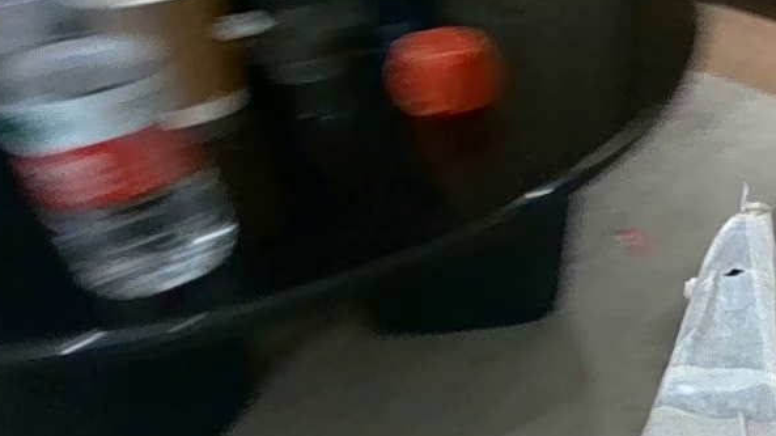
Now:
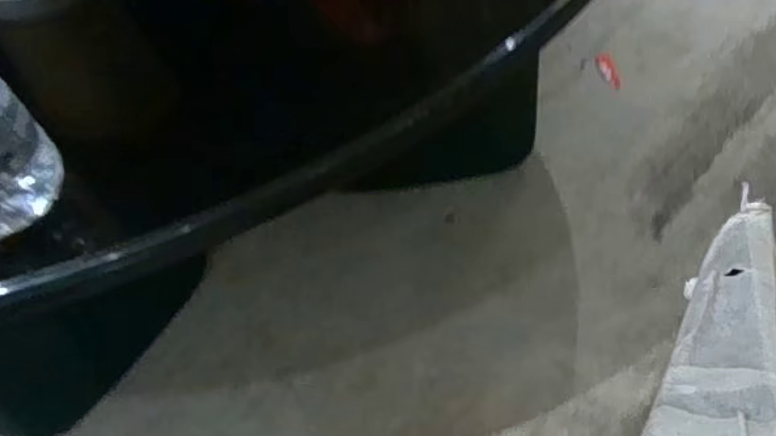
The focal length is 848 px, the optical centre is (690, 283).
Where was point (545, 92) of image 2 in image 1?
[570, 256]
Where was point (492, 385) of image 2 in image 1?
out of view
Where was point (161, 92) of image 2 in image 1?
[293, 196]
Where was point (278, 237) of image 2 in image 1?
[324, 370]
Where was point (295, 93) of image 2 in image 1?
[399, 201]
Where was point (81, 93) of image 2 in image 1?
[230, 195]
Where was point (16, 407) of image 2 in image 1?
out of view
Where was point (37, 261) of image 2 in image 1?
[191, 308]
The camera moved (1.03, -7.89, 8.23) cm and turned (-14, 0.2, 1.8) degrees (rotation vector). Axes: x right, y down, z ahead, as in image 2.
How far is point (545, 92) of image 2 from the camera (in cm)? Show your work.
In image 1: (570, 256)
Lens distortion: small
Without the rotation = (570, 256) rotated by (14, -0.2, -1.8) degrees = (558, 47)
Shift in y = 47 - 92 = -45 px
Pixels from centre = 47 - 283 = -236 px
Depth = (focal length * move down - pixels from centre * move ahead) / shift = (848 * (-7.89) - (-236) * 8.23) / (-45) = (-6690.72 - (-1942.28)) / (-45) = -4748.44 / (-45) = 105.5 cm
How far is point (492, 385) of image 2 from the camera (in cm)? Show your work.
In image 1: out of view, so can't triangulate
Depth by eye: about 82.5 cm
